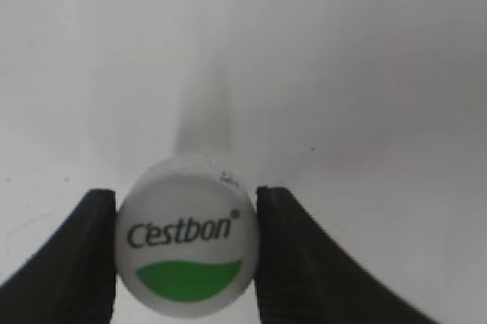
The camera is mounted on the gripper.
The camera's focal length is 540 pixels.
**I'm curious how wide the white cap at (x=188, y=250) is. A rough figure will do. Answer in a sentence.**
My estimate is 28 mm.

